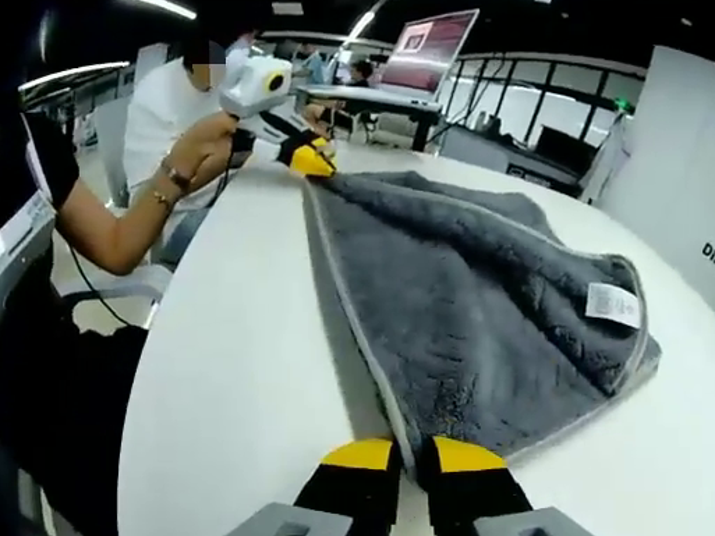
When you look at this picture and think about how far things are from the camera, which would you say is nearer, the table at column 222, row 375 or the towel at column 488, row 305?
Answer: the table
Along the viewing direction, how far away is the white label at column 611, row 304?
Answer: roughly 16.3 centimeters
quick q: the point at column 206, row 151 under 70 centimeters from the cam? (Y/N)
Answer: Y
